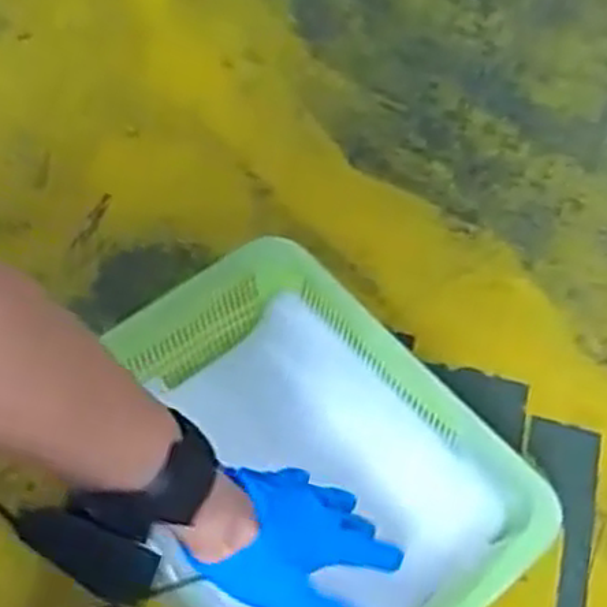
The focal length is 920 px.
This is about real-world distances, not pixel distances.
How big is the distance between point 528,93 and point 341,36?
0.656ft

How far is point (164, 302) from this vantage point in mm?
722

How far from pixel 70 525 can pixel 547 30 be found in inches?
30.08

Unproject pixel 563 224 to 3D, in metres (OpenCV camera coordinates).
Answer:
(0.237, -0.071, 0.841)

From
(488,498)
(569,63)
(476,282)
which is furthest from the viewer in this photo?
(569,63)

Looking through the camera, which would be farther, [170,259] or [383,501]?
[170,259]

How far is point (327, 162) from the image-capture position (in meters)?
0.882

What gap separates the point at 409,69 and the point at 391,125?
7.0cm

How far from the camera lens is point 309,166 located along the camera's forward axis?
2.884 ft

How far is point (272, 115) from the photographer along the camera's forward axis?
0.906 m

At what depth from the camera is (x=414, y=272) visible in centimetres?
81.7

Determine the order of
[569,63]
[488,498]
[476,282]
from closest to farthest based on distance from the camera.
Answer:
[488,498], [476,282], [569,63]

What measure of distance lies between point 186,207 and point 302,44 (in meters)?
0.242

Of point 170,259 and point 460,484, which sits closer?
point 460,484

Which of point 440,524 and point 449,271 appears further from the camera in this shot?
point 449,271

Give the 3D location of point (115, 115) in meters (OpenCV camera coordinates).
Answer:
(-0.183, -0.183, 0.902)

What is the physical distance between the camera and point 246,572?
48.5 cm

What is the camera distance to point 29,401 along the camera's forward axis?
1.204 ft

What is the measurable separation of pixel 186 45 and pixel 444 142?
281 millimetres

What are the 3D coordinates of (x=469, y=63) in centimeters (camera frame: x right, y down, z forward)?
(17.0, -24.5, 94.8)

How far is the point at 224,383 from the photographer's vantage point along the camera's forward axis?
714mm

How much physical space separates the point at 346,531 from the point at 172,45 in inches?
23.13

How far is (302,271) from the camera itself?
71.0cm
